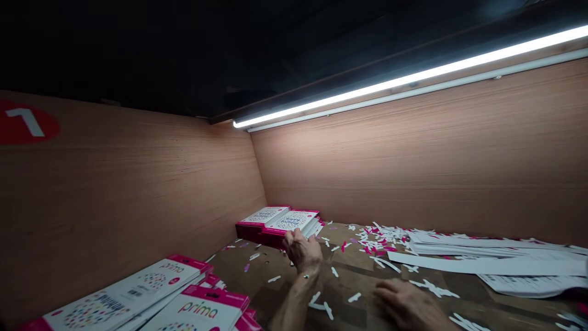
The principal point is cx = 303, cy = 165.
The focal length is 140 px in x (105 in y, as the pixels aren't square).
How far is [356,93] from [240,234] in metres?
0.729

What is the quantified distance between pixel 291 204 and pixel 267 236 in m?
0.213

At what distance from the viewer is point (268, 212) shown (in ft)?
2.089

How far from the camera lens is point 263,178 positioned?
28.19 inches

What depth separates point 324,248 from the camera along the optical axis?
1.526ft

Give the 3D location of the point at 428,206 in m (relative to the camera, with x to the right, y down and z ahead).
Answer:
(0.368, 0.161, 0.424)

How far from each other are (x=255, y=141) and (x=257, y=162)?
135 millimetres

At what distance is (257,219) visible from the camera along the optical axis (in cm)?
57.4

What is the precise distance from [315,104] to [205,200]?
0.534m

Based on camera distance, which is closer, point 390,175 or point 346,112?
point 390,175

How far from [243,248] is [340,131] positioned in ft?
2.114

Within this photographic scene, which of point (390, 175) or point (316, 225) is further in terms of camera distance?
point (316, 225)

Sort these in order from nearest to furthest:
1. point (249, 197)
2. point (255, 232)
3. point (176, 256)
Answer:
point (176, 256) < point (255, 232) < point (249, 197)

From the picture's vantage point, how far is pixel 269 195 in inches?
29.07

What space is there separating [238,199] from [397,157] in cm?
61.5

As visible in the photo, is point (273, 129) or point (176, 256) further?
point (273, 129)

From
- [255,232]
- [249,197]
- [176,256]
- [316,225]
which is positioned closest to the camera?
[176,256]

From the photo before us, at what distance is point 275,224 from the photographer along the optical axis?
0.543 metres

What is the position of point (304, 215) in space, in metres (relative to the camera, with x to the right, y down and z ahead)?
(0.004, 0.277, 0.593)

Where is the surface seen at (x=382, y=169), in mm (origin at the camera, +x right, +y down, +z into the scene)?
(246, 18, 449)

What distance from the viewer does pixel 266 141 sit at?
658mm

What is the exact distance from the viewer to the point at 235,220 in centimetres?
59.0

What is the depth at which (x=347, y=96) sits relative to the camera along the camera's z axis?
13.22 inches
